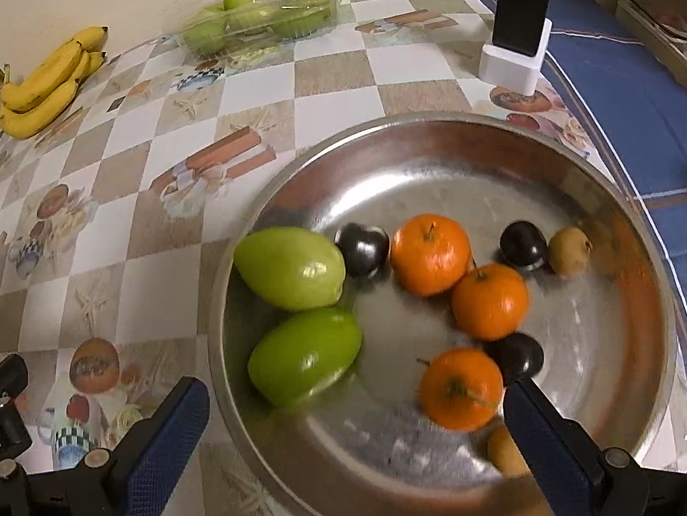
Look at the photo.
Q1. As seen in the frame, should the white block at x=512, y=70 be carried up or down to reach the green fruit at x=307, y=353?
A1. down

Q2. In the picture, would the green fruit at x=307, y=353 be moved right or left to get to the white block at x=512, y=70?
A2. right

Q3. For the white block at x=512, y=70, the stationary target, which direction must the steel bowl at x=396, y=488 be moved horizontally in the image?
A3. right

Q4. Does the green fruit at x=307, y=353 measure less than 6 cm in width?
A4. yep

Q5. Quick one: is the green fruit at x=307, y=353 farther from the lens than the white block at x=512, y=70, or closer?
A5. closer

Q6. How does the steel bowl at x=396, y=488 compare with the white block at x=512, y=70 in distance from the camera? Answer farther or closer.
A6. closer

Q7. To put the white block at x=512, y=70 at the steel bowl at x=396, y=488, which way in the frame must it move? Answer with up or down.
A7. down

